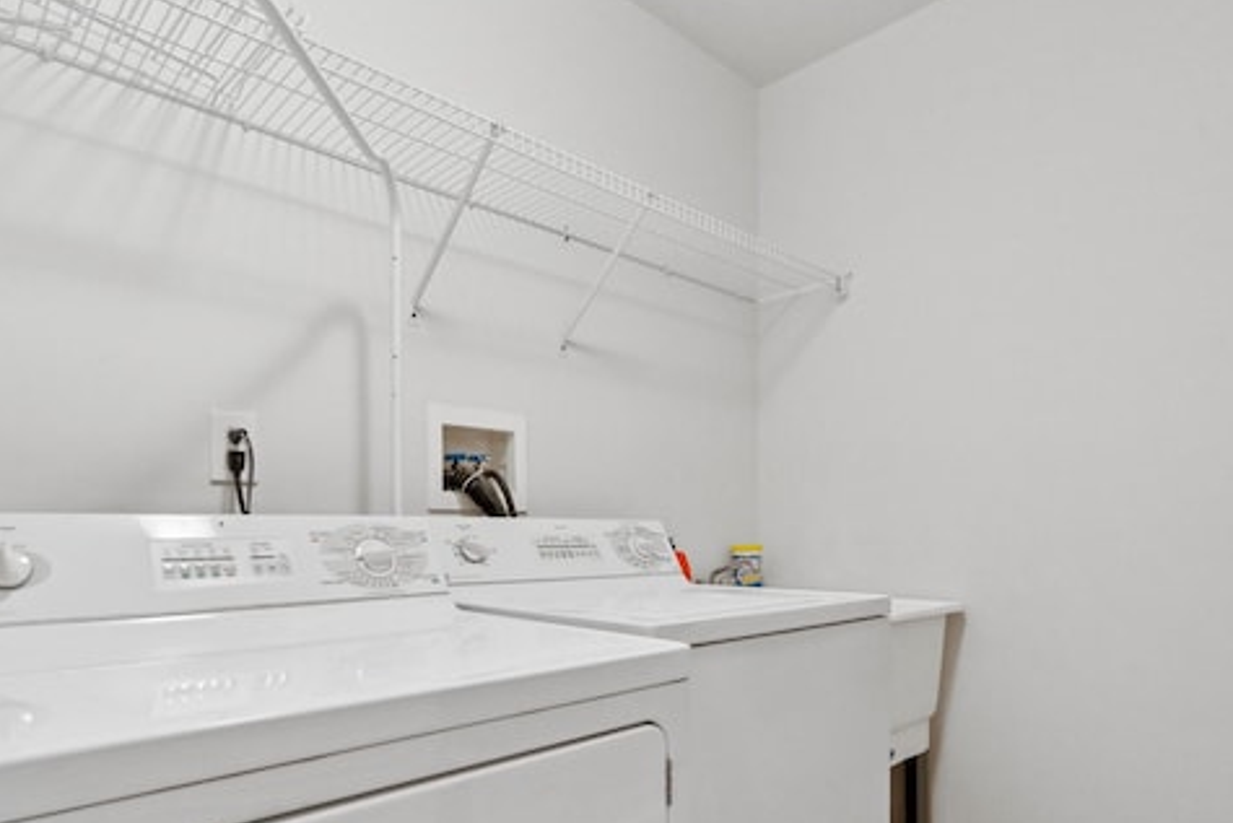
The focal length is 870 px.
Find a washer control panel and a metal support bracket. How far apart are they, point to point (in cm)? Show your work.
Washer control panel: at (146, 567), depth ≈ 98.0 cm
Metal support bracket: at (455, 216), depth ≈ 138.0 cm
Offset across the image ≈ 60.5 cm
Depth offset = 138.0 - 98.0 = 40.0 cm
Distance = √(offset across the image² + depth offset²) = √(60.5² + 40.0²) = 72.5 cm
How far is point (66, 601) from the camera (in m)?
0.92
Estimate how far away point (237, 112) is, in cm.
128.4
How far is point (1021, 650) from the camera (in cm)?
170.5
